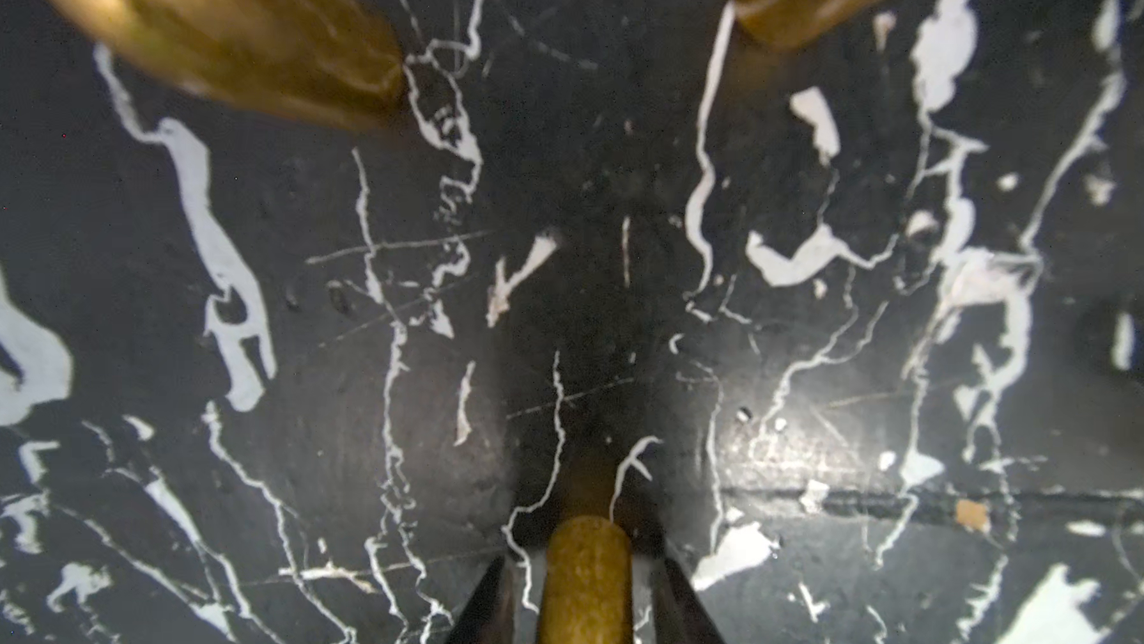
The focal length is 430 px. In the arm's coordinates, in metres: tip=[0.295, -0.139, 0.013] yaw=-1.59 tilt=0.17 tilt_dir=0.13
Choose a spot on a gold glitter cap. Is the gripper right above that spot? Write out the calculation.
Gold glitter cap: at (586, 624)
Spot straight below the gripper: (589, 583)
Gap right in the picture ≈ 0.000 m
Gap up in the picture ≈ 0.008 m (measured parallel to the ground, though from here the point appears below the landing spot)
Picture right, in the arm's axes = (cos(yaw), sin(yaw)) = (cos(-1.59), sin(-1.59)) = (-0.019, -1.000)
Picture up, in the arm's axes = (-sin(yaw), cos(yaw)) = (1.000, -0.019)
Move = gap right * picture right + gap up * picture up = 0.000 * (-0.019, -1.000) + 0.008 * (1.000, -0.019) = (0.008, 0.000) m
New position = tip + move = (0.295, -0.139) + (0.008, 0.000) = (0.303, -0.139) m
Length of the move = sqrt(0.008^2 + 0.000^2) = 0.008 m
Lined up (within 0.02 m)? 0.008 < 0.02, so yes
